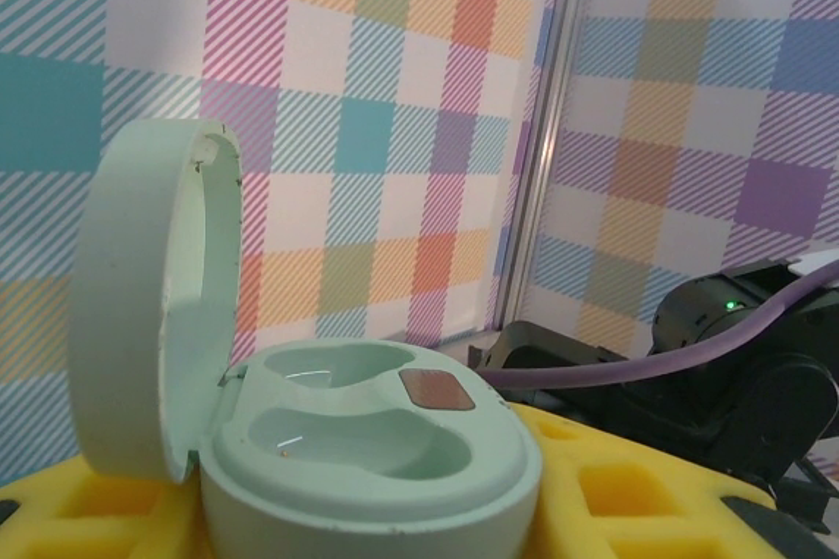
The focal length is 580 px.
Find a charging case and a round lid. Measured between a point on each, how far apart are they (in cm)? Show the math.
Charging case: at (367, 449), depth ≈ 6.8 cm
Round lid: at (156, 272), depth ≈ 5.4 cm
Gap across the image ≈ 3.0 cm
Depth gap = 6.8 - 5.4 = 1.4 cm
Distance = √(gap across the image² + depth gap²) = √(3.0² + 1.4²) = 3.3 cm
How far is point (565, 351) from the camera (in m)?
0.278
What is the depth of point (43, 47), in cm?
43.2
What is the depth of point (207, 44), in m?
0.522
